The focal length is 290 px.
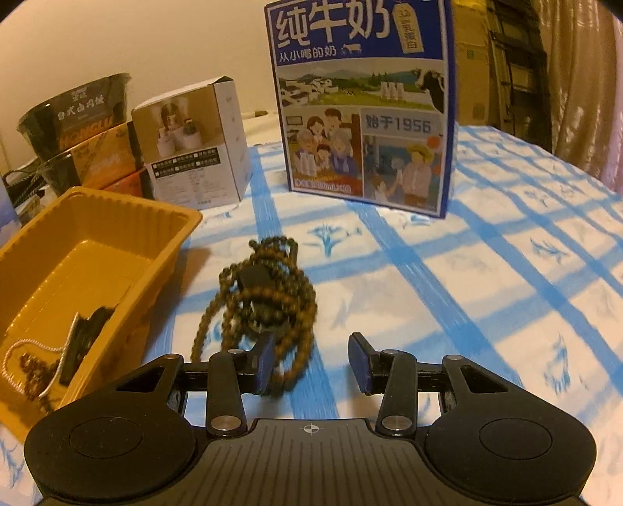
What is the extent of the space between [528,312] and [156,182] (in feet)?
1.605

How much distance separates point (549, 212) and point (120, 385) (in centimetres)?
48.6

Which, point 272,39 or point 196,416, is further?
point 272,39

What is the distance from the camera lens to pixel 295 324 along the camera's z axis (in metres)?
0.204

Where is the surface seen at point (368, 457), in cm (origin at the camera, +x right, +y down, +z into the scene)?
(1.1, 3.6, 4.7)

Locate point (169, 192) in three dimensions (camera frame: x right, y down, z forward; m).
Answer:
(-0.215, -0.116, 0.397)

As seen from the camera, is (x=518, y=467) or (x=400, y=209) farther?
(x=400, y=209)

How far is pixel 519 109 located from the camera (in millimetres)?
1023

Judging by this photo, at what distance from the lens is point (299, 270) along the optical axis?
0.248 m

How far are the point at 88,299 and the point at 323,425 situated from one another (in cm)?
30.7

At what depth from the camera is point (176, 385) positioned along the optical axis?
0.242 feet

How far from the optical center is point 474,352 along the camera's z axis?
0.177m

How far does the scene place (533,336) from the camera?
0.174 metres

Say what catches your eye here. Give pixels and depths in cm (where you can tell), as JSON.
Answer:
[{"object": "tray", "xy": [97, 249], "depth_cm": 29.7}, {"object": "blue milk carton", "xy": [366, 105], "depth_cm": 28.8}, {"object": "brown bead necklace", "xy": [268, 296]}, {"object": "white product box", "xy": [194, 144], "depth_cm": 35.4}, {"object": "blue checked tablecloth", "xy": [467, 296], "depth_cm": 22.0}, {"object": "white bead string", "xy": [23, 350]}]

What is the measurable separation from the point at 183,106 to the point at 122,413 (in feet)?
1.267

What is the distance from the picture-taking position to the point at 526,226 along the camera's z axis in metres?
0.292

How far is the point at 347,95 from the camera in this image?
292 millimetres

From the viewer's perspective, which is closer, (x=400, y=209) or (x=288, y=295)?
(x=288, y=295)
